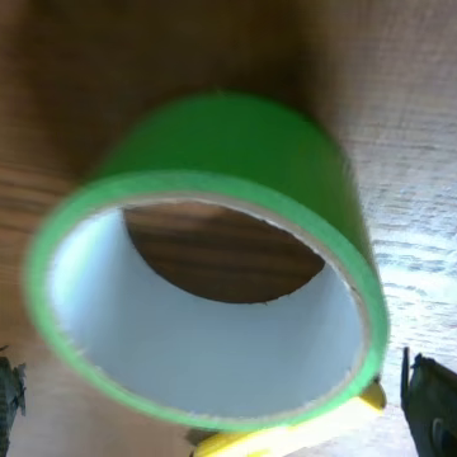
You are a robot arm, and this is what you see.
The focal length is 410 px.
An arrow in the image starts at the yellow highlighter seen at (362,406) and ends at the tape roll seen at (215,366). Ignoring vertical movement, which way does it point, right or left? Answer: left
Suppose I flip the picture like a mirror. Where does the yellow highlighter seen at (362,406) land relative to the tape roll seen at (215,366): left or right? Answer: left
